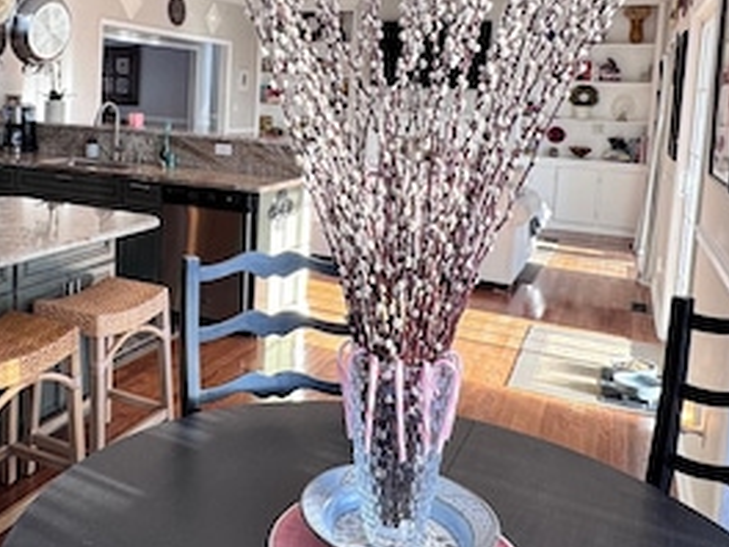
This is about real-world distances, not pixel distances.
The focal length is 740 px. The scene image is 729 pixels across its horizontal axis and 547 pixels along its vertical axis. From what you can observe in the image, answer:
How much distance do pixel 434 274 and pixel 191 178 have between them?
3437 mm

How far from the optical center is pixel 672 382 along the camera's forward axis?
1.58 m

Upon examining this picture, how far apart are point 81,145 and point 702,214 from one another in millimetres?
3754

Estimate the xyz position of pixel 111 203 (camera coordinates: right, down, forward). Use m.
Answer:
(-1.53, -0.42, 4.25)

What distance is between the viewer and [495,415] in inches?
138

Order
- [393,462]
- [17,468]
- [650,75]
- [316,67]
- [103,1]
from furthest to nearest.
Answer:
[650,75] → [103,1] → [17,468] → [393,462] → [316,67]

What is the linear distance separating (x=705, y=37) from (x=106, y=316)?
10.4 ft

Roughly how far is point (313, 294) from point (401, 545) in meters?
4.09

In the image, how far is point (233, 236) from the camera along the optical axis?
404 centimetres

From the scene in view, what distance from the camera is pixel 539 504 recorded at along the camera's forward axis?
4.26ft

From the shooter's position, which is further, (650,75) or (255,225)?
(650,75)

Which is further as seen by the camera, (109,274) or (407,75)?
(109,274)

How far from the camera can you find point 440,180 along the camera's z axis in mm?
857

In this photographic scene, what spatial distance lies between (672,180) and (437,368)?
14.9 feet

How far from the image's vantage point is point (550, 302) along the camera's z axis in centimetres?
550

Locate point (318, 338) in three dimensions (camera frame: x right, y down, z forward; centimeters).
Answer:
(-30, 34, 426)

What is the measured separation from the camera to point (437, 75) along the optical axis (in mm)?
834

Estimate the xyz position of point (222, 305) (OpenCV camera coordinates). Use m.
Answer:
(-0.84, 0.17, 4.25)

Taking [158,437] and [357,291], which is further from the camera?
[158,437]

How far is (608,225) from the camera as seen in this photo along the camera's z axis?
8.23m

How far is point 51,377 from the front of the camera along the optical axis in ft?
6.91

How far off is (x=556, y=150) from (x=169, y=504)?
26.0 feet

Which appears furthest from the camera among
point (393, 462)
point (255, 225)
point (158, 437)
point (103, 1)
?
point (103, 1)
